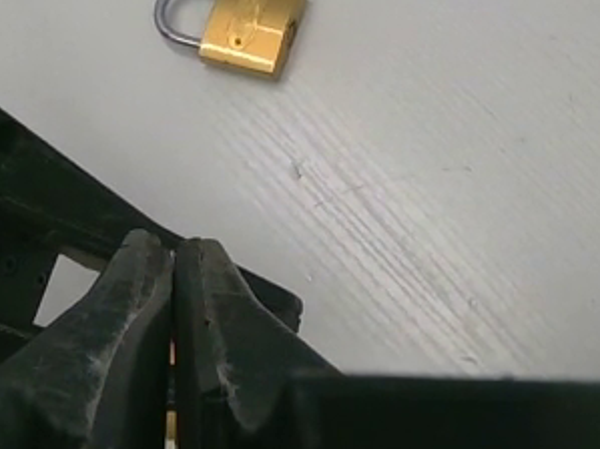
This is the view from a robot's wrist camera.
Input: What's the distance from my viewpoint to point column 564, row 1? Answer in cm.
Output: 36.3 centimetres
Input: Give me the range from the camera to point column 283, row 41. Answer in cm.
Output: 36.6 centimetres
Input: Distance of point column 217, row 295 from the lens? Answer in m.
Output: 0.106 metres
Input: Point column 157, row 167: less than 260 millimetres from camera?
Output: no
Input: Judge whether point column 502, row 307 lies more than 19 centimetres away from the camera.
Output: yes
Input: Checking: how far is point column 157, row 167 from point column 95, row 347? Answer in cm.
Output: 29.3 centimetres
